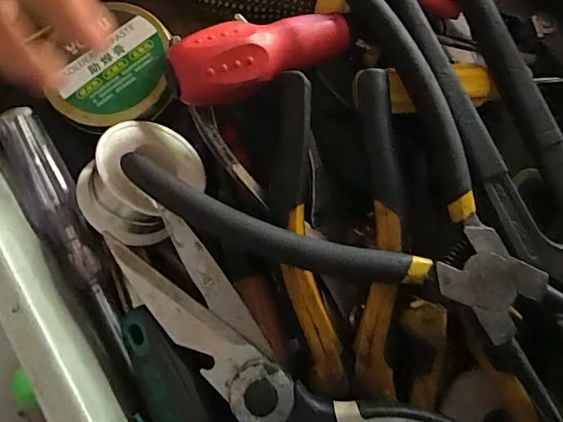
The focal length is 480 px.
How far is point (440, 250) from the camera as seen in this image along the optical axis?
0.202 metres

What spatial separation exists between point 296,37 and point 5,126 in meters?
0.143

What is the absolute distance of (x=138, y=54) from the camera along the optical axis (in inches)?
8.90

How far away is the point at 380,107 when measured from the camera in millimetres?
206

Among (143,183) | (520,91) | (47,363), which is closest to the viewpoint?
(47,363)

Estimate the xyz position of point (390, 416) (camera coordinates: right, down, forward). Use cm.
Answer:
(4.1, 7.5, 19.3)

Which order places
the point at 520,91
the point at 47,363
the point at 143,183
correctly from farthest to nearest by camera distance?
the point at 520,91 > the point at 143,183 > the point at 47,363

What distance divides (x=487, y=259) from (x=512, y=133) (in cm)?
7.1

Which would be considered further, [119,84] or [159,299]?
[119,84]

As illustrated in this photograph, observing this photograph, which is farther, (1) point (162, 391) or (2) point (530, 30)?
(2) point (530, 30)

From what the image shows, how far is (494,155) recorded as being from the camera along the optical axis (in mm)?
213

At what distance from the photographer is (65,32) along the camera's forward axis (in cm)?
17.0

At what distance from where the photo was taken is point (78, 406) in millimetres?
175

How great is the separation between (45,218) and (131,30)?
9.8cm

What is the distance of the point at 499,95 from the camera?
225mm

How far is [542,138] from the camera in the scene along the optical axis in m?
0.216

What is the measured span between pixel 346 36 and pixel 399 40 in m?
0.025

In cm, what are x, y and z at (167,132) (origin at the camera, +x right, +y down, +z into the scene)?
(-5.6, -3.9, 23.2)

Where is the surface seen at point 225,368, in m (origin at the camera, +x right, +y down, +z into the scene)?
(-0.022, 0.060, 0.199)

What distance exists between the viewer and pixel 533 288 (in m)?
0.194

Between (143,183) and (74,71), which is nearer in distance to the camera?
(143,183)

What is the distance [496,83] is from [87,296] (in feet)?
0.702
